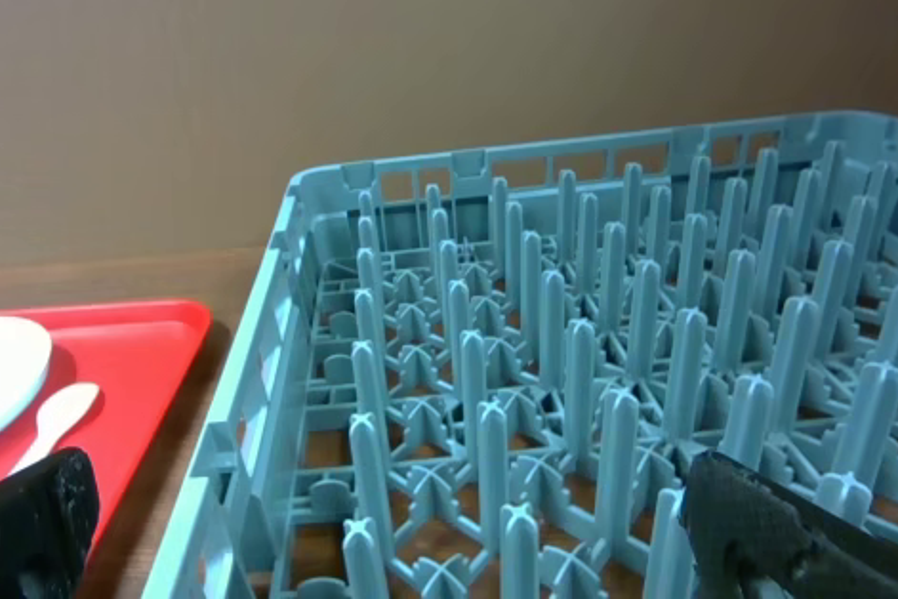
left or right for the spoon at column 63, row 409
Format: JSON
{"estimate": "left"}

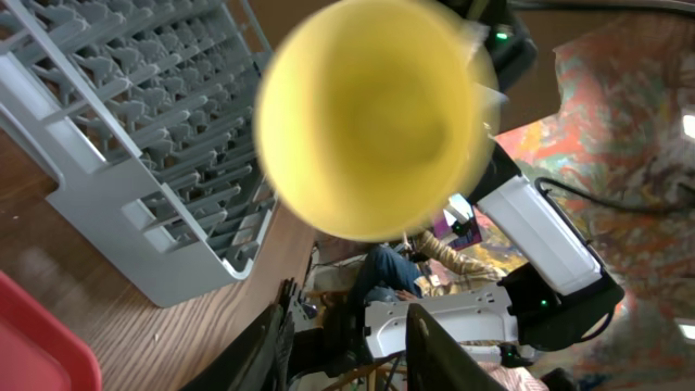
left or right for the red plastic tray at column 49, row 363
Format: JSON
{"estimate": "left"}

